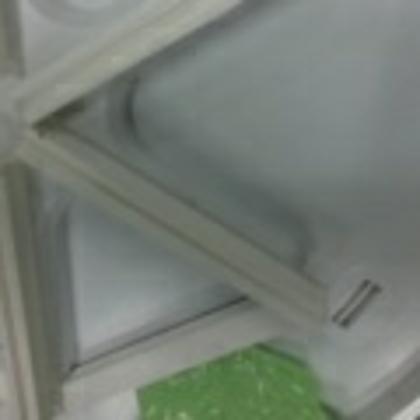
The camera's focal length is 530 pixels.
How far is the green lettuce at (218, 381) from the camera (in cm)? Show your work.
True size ≈ 4.6 cm
Endpoints: (162, 381), (316, 381)
Apparent size = 316 - 162 = 154 px
Depth = focal length × true size / apparent size = 530 × 4.6 / 154 = 15.8 cm
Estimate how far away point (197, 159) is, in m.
0.134
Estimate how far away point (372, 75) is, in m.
0.123
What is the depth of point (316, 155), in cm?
13.1
